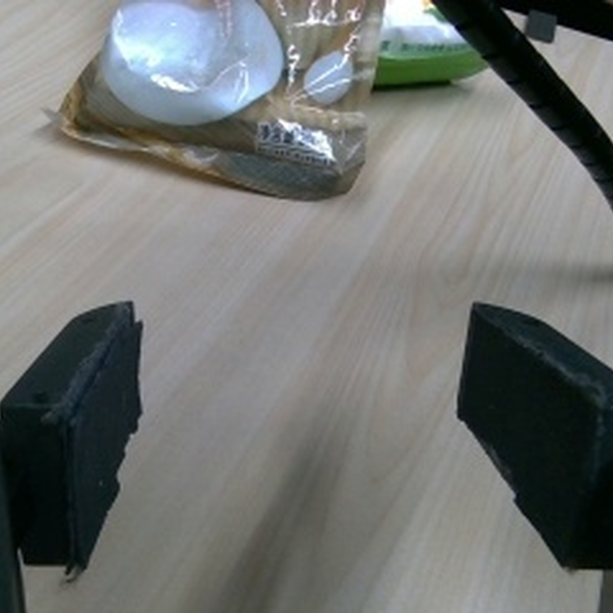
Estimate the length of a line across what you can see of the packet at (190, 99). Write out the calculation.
Actual span ~ 13.9 cm
Opposite edges: (67, 99), (366, 99)
Span in the image = 366 - 67 = 299 px
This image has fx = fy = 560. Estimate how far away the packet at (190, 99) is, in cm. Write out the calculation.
Distance from the camera = focal length * actual span / span in the image = 560 * 13.9 / 299 = 26.0 cm
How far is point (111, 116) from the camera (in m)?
0.253
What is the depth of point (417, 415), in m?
0.185
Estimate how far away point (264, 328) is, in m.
0.203
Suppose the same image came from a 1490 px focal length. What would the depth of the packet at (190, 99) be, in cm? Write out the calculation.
Distance from the camera = focal length * actual span / span in the image = 1490 * 13.9 / 299 = 69.3 cm
